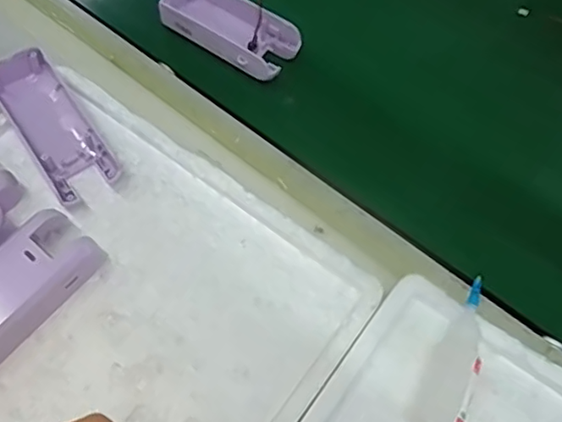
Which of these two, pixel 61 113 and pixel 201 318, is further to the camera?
pixel 61 113

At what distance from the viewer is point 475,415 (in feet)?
1.041

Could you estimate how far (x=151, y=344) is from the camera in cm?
32.5

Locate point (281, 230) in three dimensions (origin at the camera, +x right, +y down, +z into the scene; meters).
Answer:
(0.000, 0.012, 0.357)

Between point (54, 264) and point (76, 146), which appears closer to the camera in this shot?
point (54, 264)

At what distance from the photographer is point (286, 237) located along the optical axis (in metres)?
0.356

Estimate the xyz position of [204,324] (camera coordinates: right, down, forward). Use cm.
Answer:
(-4.4, 6.5, 33.3)

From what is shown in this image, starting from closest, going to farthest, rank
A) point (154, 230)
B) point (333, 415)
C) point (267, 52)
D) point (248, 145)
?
point (333, 415)
point (154, 230)
point (248, 145)
point (267, 52)

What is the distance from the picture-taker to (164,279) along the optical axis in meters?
0.342

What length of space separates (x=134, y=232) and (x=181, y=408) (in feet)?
0.360

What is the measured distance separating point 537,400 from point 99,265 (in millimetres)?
253

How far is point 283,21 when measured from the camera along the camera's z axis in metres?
0.440

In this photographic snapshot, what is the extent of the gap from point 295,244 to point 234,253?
37 millimetres

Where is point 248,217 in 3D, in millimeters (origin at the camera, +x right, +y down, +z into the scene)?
(-21, 4, 363)

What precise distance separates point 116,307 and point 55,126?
13.2 cm

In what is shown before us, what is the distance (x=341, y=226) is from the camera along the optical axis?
0.386 m

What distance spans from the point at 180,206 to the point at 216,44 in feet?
0.469

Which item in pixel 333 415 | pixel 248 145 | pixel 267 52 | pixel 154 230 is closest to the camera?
pixel 333 415

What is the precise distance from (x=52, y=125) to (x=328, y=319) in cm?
21.8

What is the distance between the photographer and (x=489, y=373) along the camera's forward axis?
1.069ft

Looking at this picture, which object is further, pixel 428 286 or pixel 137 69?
pixel 137 69

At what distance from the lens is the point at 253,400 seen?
313 millimetres

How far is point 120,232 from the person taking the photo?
35.5 centimetres
